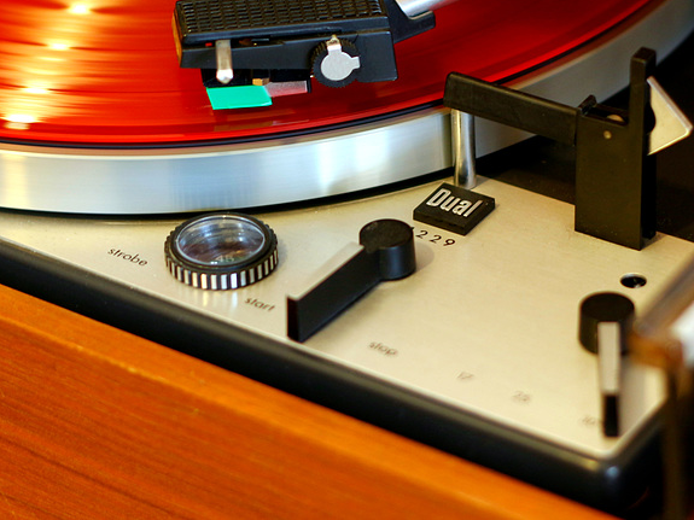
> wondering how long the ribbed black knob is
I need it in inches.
1.1
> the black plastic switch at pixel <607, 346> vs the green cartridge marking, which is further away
green cartridge marking
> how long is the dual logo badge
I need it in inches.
0.8
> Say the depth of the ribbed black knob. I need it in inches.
18.7
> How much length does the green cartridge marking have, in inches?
0.6
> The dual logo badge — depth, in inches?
19.0
